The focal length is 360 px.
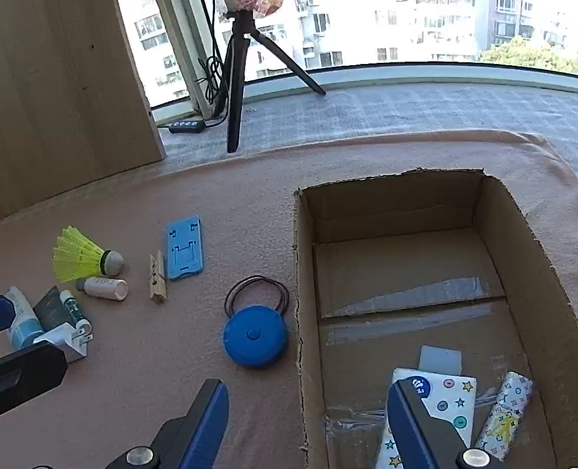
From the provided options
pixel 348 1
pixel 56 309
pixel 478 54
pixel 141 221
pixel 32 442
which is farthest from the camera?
pixel 478 54

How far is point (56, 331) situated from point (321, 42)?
1.858 ft

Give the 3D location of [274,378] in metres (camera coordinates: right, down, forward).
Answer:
(-0.011, 0.105, 0.248)

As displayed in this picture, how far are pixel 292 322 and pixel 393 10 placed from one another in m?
0.535

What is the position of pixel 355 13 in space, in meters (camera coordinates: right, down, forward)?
(0.103, -0.378, 0.516)

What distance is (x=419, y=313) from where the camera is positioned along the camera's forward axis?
0.842ft

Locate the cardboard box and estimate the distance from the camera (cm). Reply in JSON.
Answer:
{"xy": [561, 298], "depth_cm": 18.0}

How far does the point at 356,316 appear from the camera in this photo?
0.266 metres

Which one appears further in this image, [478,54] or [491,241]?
[478,54]

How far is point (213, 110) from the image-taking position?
0.573 m

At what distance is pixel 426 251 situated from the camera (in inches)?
11.60

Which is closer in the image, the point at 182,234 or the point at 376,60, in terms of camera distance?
the point at 182,234

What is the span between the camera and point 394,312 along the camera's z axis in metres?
0.262

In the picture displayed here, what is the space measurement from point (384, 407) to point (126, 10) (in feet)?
2.142

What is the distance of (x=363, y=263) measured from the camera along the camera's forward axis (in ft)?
0.979

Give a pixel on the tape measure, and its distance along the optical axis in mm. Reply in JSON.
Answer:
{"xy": [254, 337], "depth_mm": 260}

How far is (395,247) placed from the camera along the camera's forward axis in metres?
0.304

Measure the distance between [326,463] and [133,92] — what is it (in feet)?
1.637

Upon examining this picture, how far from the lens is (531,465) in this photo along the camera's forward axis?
15.6 centimetres
